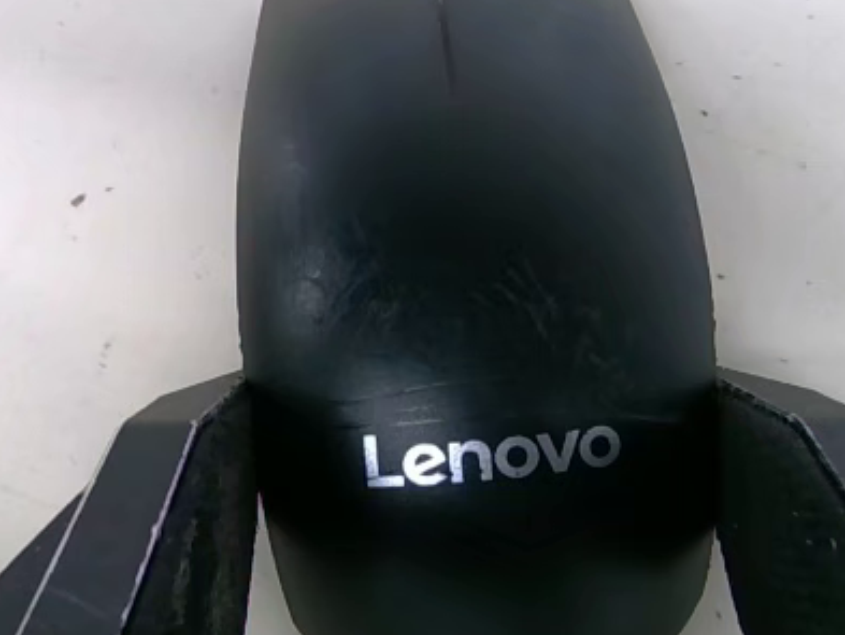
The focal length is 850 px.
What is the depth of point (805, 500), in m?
0.07
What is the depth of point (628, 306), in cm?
8.6
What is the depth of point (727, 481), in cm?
8.7
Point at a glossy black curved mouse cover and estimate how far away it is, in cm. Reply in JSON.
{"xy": [476, 311], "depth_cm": 8.5}
